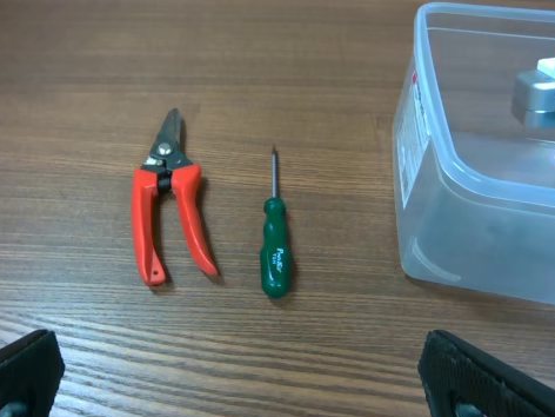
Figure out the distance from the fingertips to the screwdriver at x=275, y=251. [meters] Around 0.141 m.
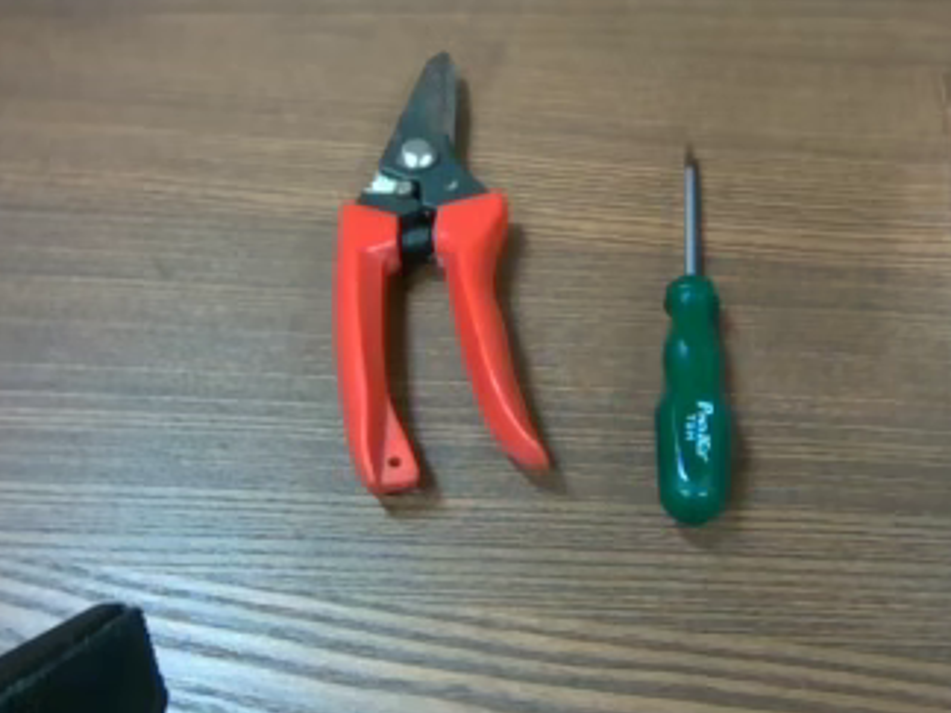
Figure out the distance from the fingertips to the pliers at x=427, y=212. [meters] Around 0.209 m.
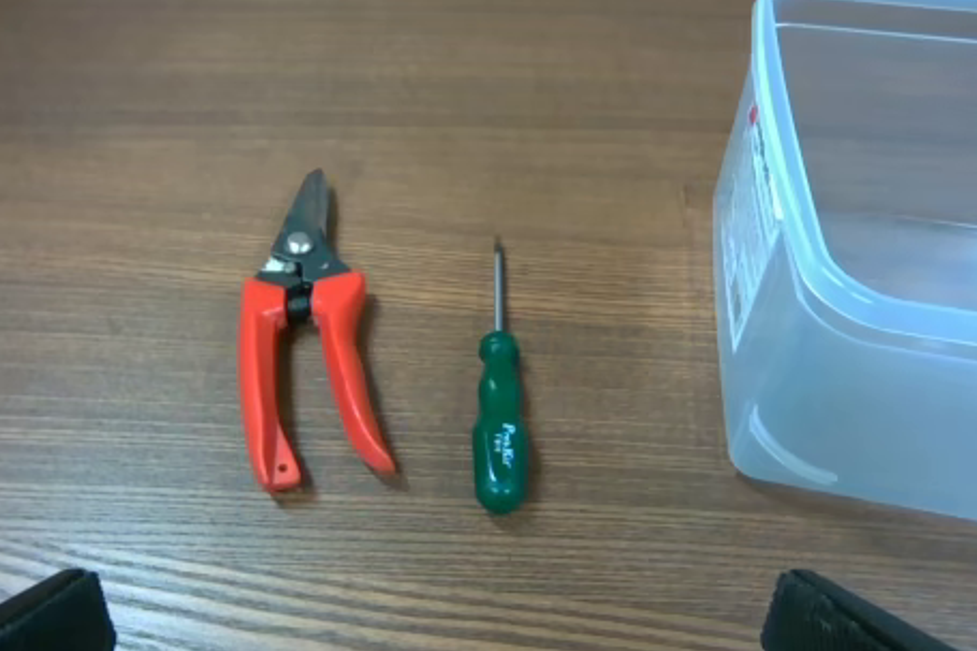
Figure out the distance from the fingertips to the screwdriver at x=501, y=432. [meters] Around 0.140 m.
